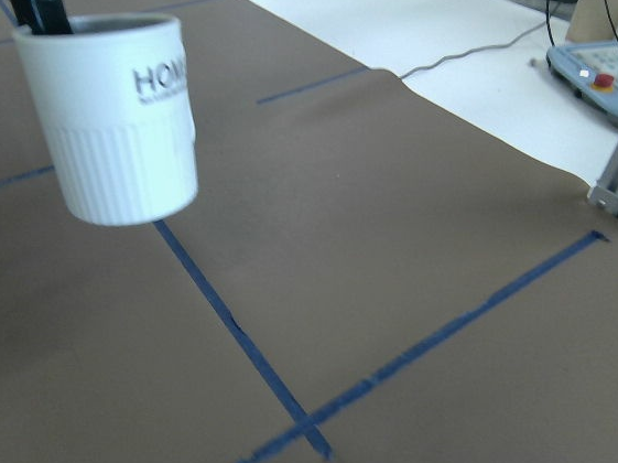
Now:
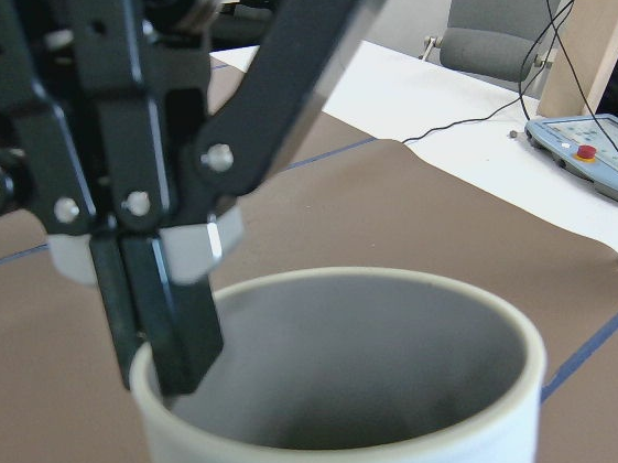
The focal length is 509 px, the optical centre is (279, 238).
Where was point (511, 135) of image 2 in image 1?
[531, 63]
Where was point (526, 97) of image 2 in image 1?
[555, 20]
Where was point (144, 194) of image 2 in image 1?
out of view
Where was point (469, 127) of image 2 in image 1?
[487, 55]
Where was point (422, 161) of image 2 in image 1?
[409, 91]
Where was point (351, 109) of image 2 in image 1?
[364, 37]
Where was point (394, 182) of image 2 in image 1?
[375, 112]
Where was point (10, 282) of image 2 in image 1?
out of view
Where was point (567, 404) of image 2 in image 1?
[486, 327]
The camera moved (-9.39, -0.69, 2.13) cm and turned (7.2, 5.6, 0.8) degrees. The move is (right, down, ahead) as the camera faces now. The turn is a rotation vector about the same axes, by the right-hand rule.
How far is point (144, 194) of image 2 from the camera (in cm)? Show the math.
In image 1: out of view, so can't triangulate
Depth by eye ~ 10.5 cm
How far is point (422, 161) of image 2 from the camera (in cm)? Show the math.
In image 1: (409, 91)
Lens distortion: small
Corrected for the turn = (409, 91) rotated by (-7.2, -5.6, -0.8) degrees = (353, 159)
Shift in x = 353 - 422 = -69 px
Pixels from centre = 353 - 279 = 74 px
Depth = (focal length * move right - pixels from centre * move ahead) / shift = (509 * (-9.39) - 74 * 2.13) / (-69) = (-4779.51 - 157.62) / (-69) = -4937.13 / (-69) = 71.6 cm
